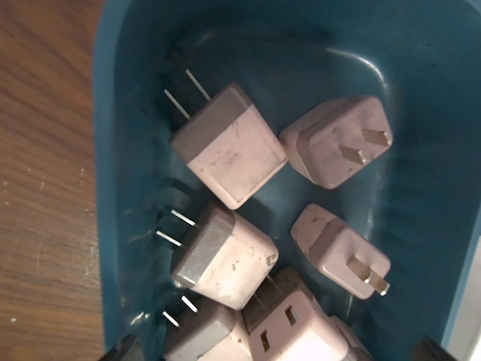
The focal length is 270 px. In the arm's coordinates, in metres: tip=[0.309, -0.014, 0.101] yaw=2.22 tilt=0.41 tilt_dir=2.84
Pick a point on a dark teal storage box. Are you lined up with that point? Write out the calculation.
Dark teal storage box: at (288, 8)
Spot straight below the gripper: (241, 256)
Offset right in the image ≈ 0.026 m
Offset up in the image ≈ 0.110 m
Image right, in the arm's axes = (cos(yaw), sin(yaw)) = (cos(2.22), sin(2.22)) = (-0.605, 0.797)
Image up, in the arm's axes = (-sin(yaw), cos(yaw)) = (-0.797, -0.605)
Move = offset right * image right + offset up * image up = 0.026 * (-0.605, 0.797) + 0.110 * (-0.797, -0.605) = (-0.103, -0.046) m
Target = tip + move = (0.309, -0.014) + (-0.103, -0.046) = (0.206, -0.060) m
Length of the move = sqrt((-0.103)^2 + (-0.046)^2) = 0.113 m
Lined up (within 0.02 m)? 0.113 >= 0.02, so no
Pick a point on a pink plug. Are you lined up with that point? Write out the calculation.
Pink plug: at (339, 252)
Spot straight below the gripper: (241, 256)
Offset right in the image ≈ 0.044 m
Offset up in the image ≈ 0.004 m
Image right, in the arm's axes = (cos(yaw), sin(yaw)) = (cos(2.22), sin(2.22)) = (-0.605, 0.797)
Image up, in the arm's axes = (-sin(yaw), cos(yaw)) = (-0.797, -0.605)
Move = offset right * image right + offset up * image up = 0.044 * (-0.605, 0.797) + 0.004 * (-0.797, -0.605) = (-0.030, 0.033) m
Target = tip + move = (0.309, -0.014) + (-0.030, 0.033) = (0.279, 0.019) m
Length of the move = sqrt((-0.030)^2 + 0.033^2) = 0.045 m
Lined up (within 0.02 m)? 0.045 >= 0.02, so no
